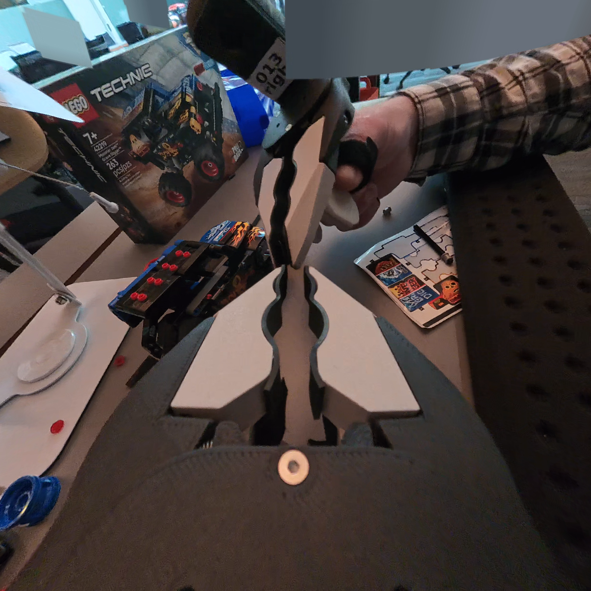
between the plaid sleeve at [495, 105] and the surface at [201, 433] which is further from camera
plaid sleeve at [495, 105]
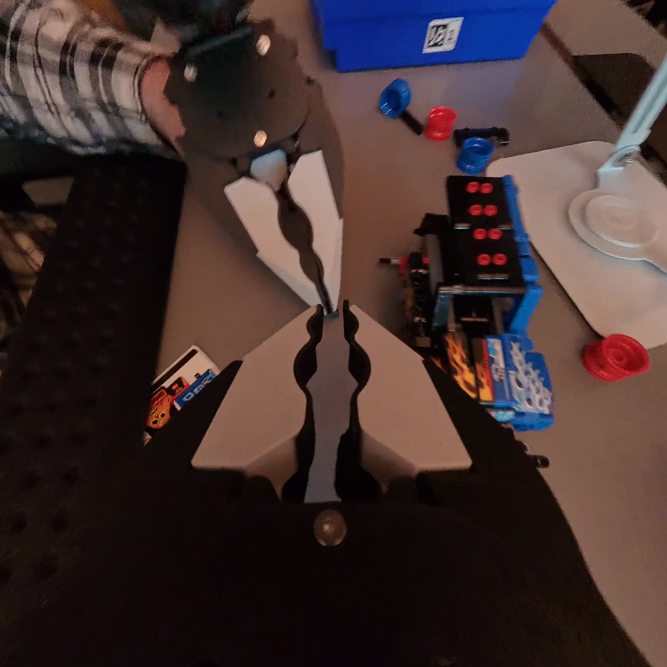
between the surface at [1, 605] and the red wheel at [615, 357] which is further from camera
red wheel at [615, 357]
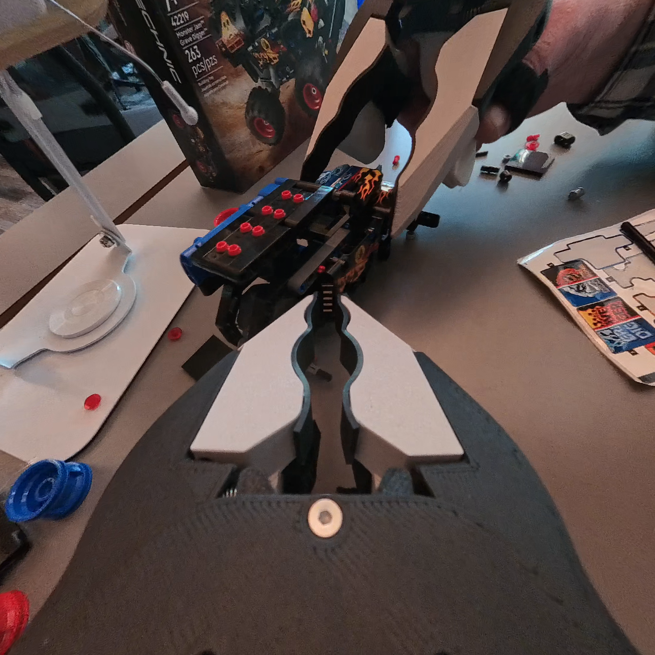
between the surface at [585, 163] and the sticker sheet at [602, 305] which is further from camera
surface at [585, 163]
